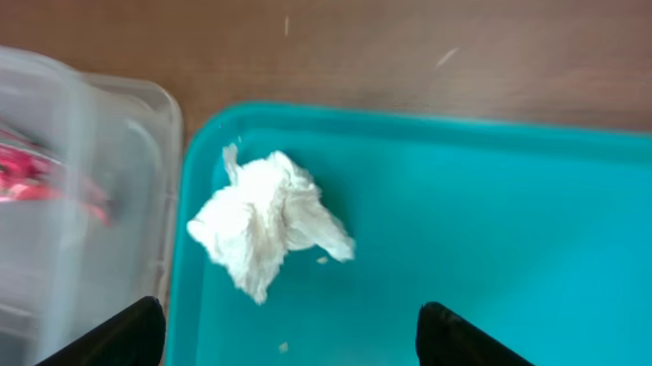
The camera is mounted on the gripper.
[request] The teal tray at 492,211: how far in front of the fingers, along the direction the hand points (centimetres)? Just the number.
[reply] 10.2
[request] Please report the left/right offset of the teal tray at 492,211 from the gripper. In centimetres, please.
[reply] 10.9 to the right
